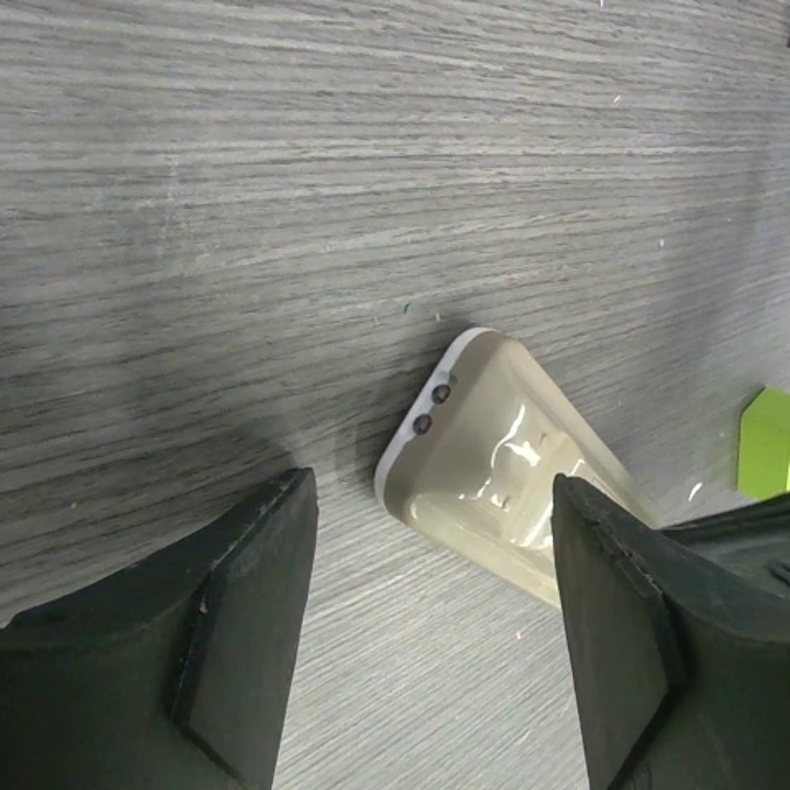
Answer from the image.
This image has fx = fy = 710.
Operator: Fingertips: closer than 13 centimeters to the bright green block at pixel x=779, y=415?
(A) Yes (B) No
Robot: B
